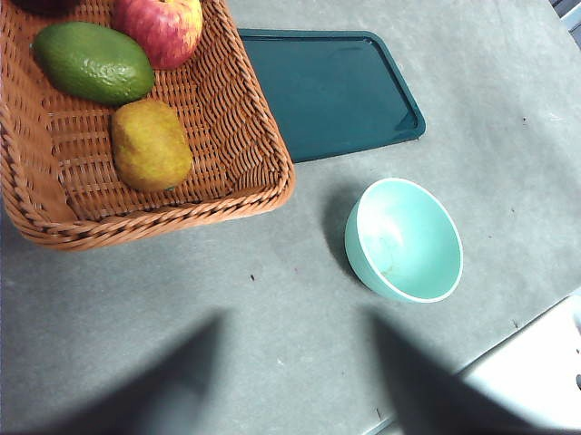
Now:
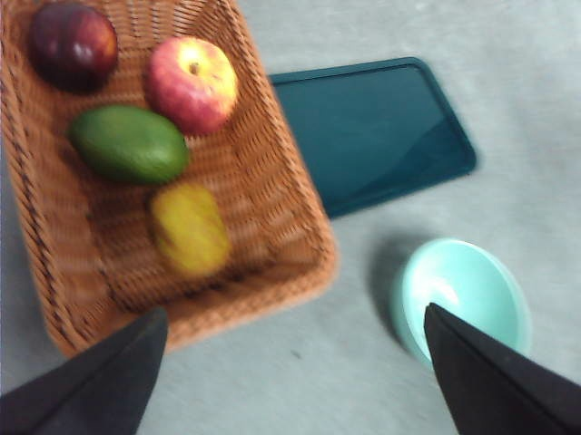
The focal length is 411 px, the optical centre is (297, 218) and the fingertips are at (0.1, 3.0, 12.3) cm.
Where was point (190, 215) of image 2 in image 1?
[153, 124]
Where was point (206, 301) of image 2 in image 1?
[165, 209]
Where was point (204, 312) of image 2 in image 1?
[164, 210]
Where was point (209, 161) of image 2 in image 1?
[173, 96]
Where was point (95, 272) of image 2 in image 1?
[54, 180]
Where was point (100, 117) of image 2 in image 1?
[67, 28]
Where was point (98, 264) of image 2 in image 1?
[58, 173]
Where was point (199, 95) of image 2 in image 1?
[167, 20]
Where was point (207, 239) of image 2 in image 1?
[169, 149]
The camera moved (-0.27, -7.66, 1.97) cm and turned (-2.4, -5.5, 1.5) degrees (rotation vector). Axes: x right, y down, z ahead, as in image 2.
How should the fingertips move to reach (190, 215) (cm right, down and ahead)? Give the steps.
Same point in image 1: (153, 124)
Lens distortion: small
With the camera's turn undone = (153, 124) rotated by (2.4, 5.5, -1.5) degrees = (192, 112)
Parallax in y = 112 - 215 = -103 px
Pixels from centre = 112 - 218 = -106 px
Depth = (focal length * move down - pixels from centre * move ahead) / parallax = (411 * (-7.66) - (-106) * 1.97) / (-103) = (-3148.26 - (-208.82)) / (-103) = -2939.44 / (-103) = 28.5 cm
Right of the camera = (x - centre x) * depth / focal length = (190 - 297) * 28.5 / 411 = -7.4 cm
Down from the camera = (y - centre y) * depth / focal length = (215 - 218) * 28.5 / 411 = -0.2 cm
Offset = (right, down, depth) - fingertips = (-7.4, -0.2, 28.5) - (0.1, 3.0, 12.3) = (-7.5, -3.2, 16.2) cm
Is that point where the fingertips would close? no
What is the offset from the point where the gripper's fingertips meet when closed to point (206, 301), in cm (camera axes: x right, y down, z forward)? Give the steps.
Same point in image 1: (165, 209)
Lens distortion: small
With the camera's turn undone = (165, 209) rotated by (2.4, 5.5, -1.5) degrees = (207, 195)
Parallax in y = 195 - 301 = -106 px
Pixels from centre = 195 - 218 = -23 px
Depth = (focal length * move down - pixels from centre * move ahead) / parallax = (411 * (-7.66) - (-23) * 1.97) / (-106) = (-3148.26 - (-45.31)) / (-106) = -3102.95 / (-106) = 29.3 cm
Right of the camera = (x - centre x) * depth / focal length = (206 - 297) * 29.3 / 411 = -6.5 cm
Down from the camera = (y - centre y) * depth / focal length = (301 - 218) * 29.3 / 411 = 5.9 cm
Offset = (right, down, depth) - fingertips = (-6.5, 5.9, 29.3) - (0.1, 3.0, 12.3) = (-6.6, 2.9, 17.0) cm
Is that point where the fingertips would close? no
